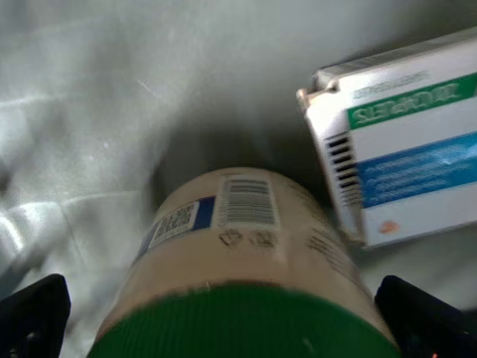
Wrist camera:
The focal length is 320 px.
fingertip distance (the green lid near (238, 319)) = 4 centimeters
